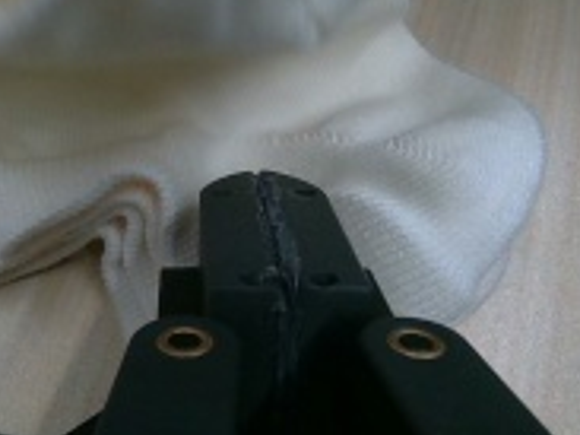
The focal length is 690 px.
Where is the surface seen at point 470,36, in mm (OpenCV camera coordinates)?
(39, -39, 154)

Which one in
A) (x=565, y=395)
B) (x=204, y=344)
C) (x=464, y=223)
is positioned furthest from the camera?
(x=565, y=395)

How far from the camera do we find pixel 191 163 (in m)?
0.094

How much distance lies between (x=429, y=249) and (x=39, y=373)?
0.204 ft

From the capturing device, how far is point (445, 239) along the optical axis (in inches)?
3.70

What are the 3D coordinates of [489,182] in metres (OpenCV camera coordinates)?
(0.026, -0.005, 0.097)

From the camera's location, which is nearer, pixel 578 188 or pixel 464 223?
pixel 464 223

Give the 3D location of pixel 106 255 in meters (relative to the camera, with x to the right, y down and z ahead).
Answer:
(-0.030, 0.006, 0.111)

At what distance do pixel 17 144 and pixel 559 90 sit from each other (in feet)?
0.371

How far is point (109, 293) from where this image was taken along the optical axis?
0.367 ft

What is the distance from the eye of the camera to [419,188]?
0.094 metres

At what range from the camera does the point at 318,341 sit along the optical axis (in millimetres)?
65

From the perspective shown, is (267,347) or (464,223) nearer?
(267,347)

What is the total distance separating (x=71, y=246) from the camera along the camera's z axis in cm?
10.9

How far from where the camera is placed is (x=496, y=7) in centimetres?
15.9

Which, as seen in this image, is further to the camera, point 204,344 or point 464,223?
point 464,223

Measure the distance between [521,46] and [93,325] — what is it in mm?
109

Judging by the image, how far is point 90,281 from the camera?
112 mm

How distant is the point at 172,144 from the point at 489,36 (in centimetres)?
9.0

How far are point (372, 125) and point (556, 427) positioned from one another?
63 millimetres

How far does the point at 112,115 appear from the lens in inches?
3.71

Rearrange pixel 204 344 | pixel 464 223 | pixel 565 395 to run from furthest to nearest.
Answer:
pixel 565 395 > pixel 464 223 > pixel 204 344

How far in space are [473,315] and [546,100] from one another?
5.3 cm
